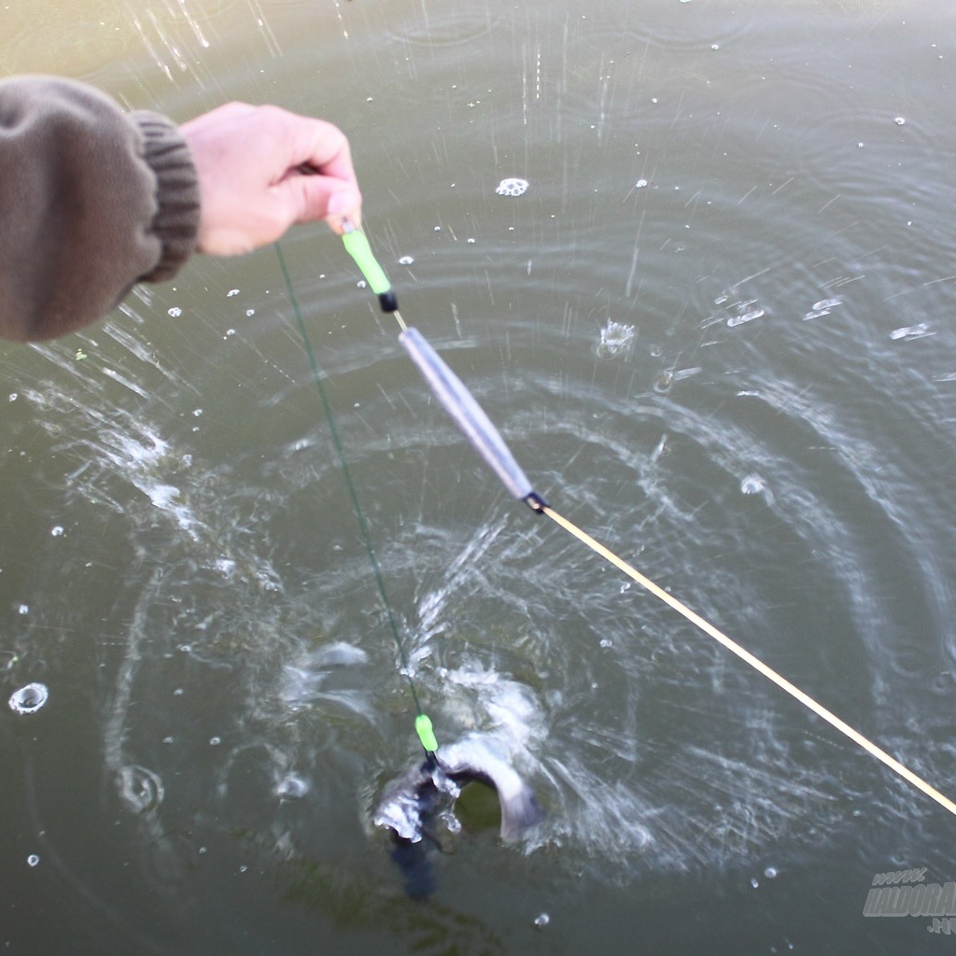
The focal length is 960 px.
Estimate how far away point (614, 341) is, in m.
3.020
